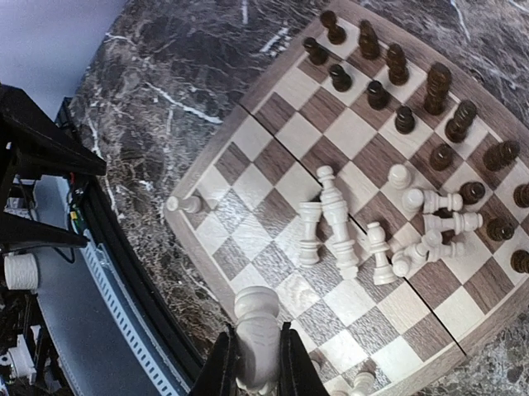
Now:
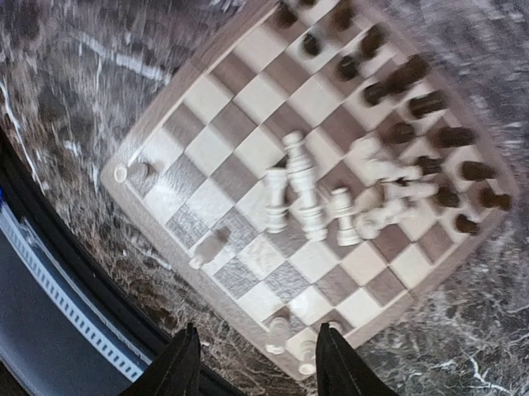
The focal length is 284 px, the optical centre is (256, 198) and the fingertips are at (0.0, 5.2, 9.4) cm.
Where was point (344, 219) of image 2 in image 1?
[377, 254]
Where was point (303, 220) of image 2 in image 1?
[336, 255]
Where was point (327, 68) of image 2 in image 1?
[362, 99]
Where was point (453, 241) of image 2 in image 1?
[512, 283]
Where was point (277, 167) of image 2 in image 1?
[313, 201]
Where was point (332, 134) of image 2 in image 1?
[370, 164]
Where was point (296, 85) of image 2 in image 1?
[332, 118]
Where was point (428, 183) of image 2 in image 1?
[475, 213]
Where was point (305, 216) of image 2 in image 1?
[337, 251]
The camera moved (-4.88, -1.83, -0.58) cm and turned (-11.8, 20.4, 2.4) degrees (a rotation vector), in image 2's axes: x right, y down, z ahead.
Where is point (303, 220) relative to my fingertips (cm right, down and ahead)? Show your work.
Match in image 1: (336, 255)
Lens distortion: small
With the camera's turn undone = (336, 255) rotated by (11.8, -20.4, -2.4) degrees = (233, 193)
Shift in x = 233 - 303 = -70 px
Pixels from centre = 233 - 256 = -23 px
Depth = (focal length × move right - pixels from centre × move ahead) / shift = (284 × (-4.88) - (-23) × (-0.58)) / (-70) = (-1385.92 - 13.34) / (-70) = -1399.26 / (-70) = 20.0 cm
Right of the camera = (x - centre x) × depth / focal length = (303 - 256) × 20.0 / 284 = 3.3 cm
Down from the camera = (y - centre y) × depth / focal length = (220 - 198) × 20.0 / 284 = 1.5 cm
Offset = (right, down, depth) - fingertips = (3.3, 1.5, 20.0) - (0.0, 5.2, 9.4) = (3.3, -3.7, 10.6) cm
Would the fingertips close on that exact spot? no
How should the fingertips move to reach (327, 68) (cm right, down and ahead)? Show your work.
Match in image 1: (362, 99)
Lens distortion: significant, but it mostly cancels in the depth
With the camera's turn undone = (362, 99) rotated by (11.8, -20.4, -2.4) degrees = (255, 34)
Shift in x = 255 - 327 = -72 px
Pixels from centre = 255 - 256 = -1 px
Depth = (focal length × move right - pixels from centre × move ahead) / shift = (284 × (-4.88) - (-1) × (-0.58)) / (-72) = (-1385.92 - 0.58) / (-72) = -1386.5 / (-72) = 19.3 cm
Right of the camera ≈ 5.3 cm
Down from the camera ≈ -9.7 cm
Offset = (right, down, depth) - fingertips = (5.3, -9.7, 19.3) - (0.0, 5.2, 9.4) = (5.3, -14.9, 9.9) cm
Would the fingertips close on that exact spot? no
